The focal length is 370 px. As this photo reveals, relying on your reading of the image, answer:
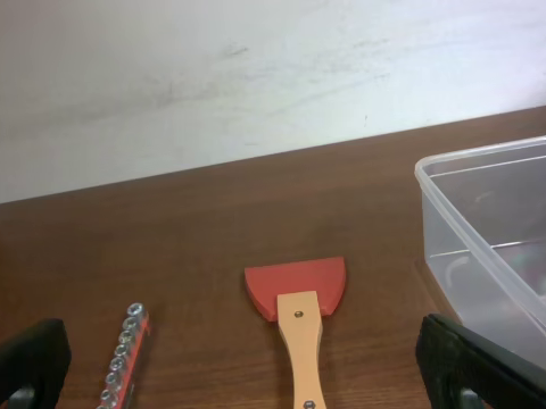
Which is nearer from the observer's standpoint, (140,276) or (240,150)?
(140,276)

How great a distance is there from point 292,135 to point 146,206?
0.262 meters

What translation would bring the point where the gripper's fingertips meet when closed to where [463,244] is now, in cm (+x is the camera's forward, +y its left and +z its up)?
(14.7, -12.8, 0.8)

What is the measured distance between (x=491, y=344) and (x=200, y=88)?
561 mm

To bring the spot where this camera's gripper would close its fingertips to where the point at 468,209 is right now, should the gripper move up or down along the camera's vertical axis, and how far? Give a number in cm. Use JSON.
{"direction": "up", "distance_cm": 3.0}

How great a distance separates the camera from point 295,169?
1.856 ft

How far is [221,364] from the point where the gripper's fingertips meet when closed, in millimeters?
215

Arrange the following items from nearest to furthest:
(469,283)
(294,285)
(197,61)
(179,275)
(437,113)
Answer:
(469,283) < (294,285) < (179,275) < (197,61) < (437,113)

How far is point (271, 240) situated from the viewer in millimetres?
418

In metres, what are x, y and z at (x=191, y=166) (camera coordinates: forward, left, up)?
(0.637, 0.143, 0.066)

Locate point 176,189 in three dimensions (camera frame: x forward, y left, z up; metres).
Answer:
(0.574, 0.152, 0.024)

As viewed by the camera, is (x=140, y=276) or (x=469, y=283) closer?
(x=469, y=283)

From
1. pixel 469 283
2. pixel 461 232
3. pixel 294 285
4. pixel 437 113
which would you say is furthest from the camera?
pixel 437 113

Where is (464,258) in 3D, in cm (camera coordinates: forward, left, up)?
(25.1, -12.5, -3.6)

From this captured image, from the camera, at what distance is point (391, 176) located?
1.646ft

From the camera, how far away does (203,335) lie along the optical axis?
314 millimetres

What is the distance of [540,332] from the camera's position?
0.595 feet

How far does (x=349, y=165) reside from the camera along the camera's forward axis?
54.8 centimetres

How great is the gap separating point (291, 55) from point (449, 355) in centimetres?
53.8

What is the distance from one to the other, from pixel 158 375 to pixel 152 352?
2.4 centimetres

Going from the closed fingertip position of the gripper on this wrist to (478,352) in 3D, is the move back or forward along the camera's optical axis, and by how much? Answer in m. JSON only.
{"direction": "back", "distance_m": 0.020}

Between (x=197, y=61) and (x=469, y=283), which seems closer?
(x=469, y=283)

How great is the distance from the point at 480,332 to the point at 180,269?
0.915ft

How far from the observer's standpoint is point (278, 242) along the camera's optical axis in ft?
1.358

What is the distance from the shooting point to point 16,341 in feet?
0.238

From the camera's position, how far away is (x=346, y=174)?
1.722 feet

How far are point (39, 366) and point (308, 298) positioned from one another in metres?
0.252
